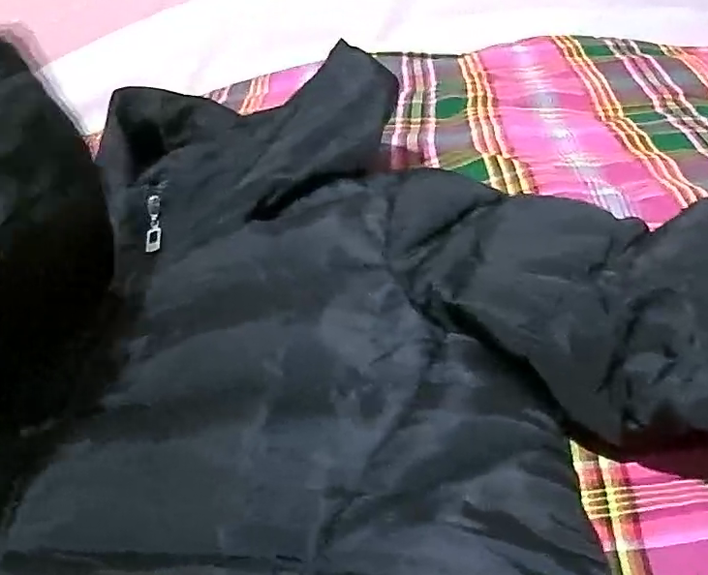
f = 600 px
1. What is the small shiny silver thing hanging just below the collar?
A zipper pull
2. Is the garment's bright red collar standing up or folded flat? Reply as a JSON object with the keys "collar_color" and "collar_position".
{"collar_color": "black, not bright red", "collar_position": "standing up"}
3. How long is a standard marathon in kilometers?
About 42.2 kilometers
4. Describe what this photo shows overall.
A black padded jacket with a stand-up collar lies spread out on a colorful plaid cloth. The cloth has pink, green, yellow and white in its pattern, and a pale pink and white area is visible behind it. A very dark, blurry shape fills the left edge.
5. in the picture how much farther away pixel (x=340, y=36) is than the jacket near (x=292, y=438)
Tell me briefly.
From the camera, pixel (x=340, y=36) is more distant than the jacket near (x=292, y=438) by 0.58 m.
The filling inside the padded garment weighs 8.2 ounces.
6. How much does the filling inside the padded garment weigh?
8.2 ounces
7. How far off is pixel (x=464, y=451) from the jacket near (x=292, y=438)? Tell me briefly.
Measured point to point, the jacket near (x=292, y=438) and pixel (x=464, y=451) are 0.06 m apart.
